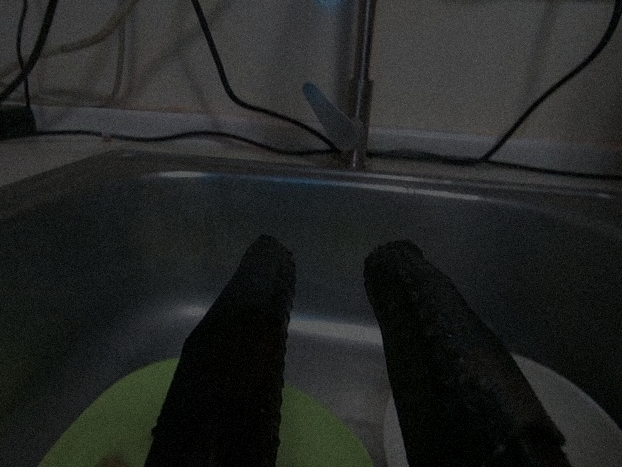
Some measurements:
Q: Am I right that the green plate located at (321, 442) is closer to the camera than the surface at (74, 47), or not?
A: Yes.
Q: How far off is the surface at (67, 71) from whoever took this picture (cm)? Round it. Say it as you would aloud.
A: Forty-six centimetres.
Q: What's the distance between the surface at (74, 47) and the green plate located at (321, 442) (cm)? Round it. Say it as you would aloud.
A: Forty-five centimetres.
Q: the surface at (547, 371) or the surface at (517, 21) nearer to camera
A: The surface at (547, 371).
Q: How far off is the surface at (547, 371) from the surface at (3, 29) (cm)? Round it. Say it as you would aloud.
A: Sixty-five centimetres.
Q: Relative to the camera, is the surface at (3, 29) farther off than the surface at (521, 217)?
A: Yes.
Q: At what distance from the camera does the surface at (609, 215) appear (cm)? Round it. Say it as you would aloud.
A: Thirty-two centimetres.
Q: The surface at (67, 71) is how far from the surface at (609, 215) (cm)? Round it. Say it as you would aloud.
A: Fifty-nine centimetres.
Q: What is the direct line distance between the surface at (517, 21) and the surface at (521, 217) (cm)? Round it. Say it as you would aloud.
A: Twenty centimetres.
